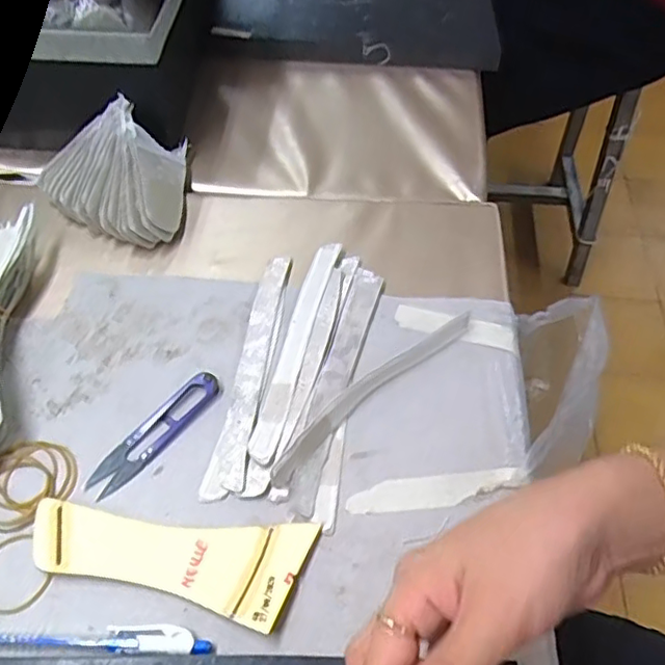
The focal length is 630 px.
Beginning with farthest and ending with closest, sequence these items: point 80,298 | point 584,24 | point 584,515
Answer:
point 584,24, point 80,298, point 584,515

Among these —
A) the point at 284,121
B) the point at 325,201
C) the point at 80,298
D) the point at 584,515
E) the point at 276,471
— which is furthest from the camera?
the point at 284,121

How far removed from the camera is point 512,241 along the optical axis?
4.687 ft

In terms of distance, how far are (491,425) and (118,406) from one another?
24.5cm

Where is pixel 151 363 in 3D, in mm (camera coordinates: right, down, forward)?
(-125, 21, 432)

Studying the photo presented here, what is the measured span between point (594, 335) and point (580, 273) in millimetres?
877

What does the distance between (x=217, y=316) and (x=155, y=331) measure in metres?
0.045

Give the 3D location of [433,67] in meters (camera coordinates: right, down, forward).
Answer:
(0.103, -0.269, 0.639)

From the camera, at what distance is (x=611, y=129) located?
3.709ft

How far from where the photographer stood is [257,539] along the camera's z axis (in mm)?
368

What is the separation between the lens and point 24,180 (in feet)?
1.747

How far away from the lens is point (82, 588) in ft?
1.149

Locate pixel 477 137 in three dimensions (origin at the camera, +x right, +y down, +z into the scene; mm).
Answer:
(132, -178, 575)

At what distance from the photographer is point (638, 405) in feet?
4.174

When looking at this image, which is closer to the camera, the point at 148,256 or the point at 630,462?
the point at 630,462

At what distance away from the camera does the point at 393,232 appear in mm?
502

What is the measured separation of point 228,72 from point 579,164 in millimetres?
1083

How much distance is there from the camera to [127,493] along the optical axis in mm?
382

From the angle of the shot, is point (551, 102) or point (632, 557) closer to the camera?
point (632, 557)

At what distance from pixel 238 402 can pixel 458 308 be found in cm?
17.2

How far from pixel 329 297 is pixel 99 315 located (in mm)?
167

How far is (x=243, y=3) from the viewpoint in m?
0.665

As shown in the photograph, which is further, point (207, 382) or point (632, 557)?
point (207, 382)
